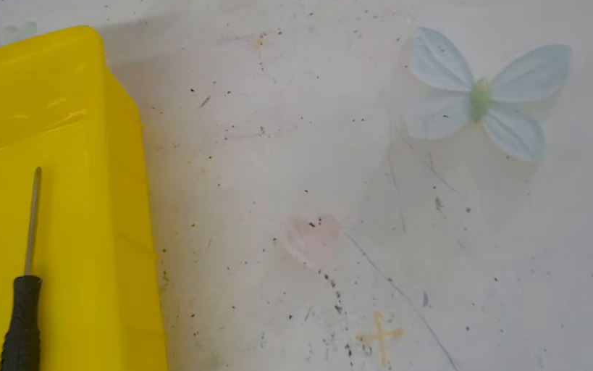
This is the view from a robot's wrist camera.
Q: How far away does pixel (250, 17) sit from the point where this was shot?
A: 37.0 cm
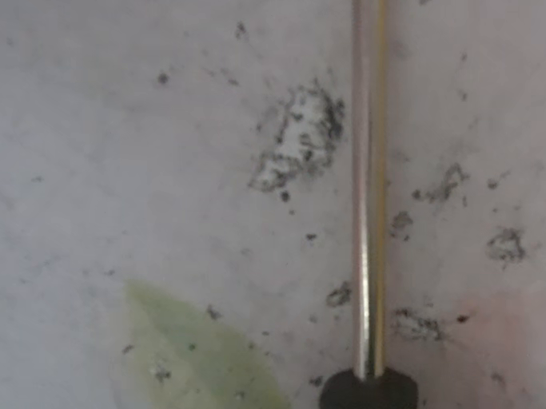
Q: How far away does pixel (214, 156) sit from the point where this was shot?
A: 9.5 cm
